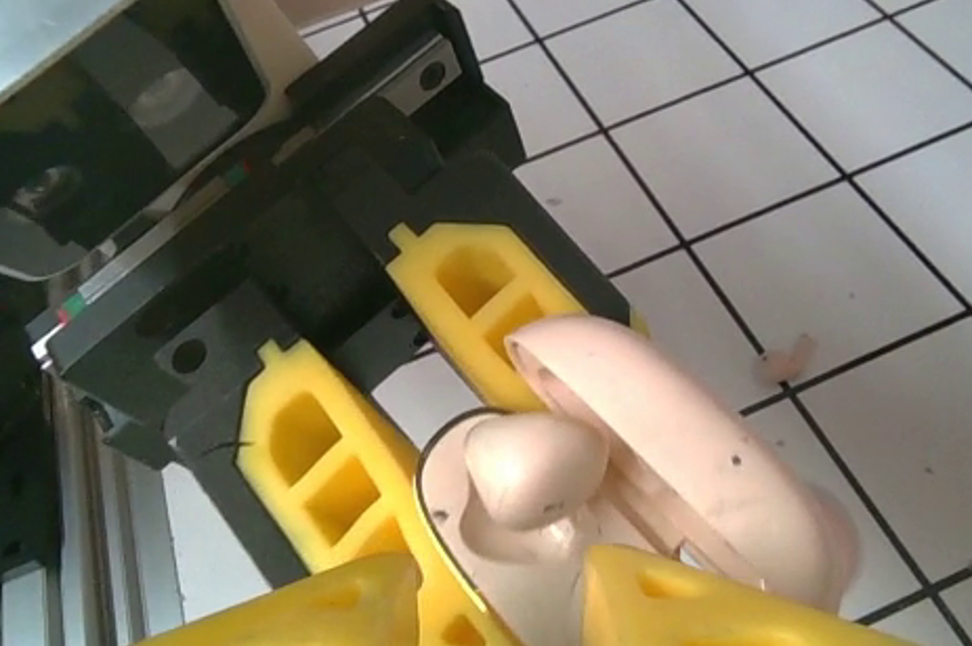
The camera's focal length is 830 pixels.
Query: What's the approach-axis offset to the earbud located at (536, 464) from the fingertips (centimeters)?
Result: 1.6
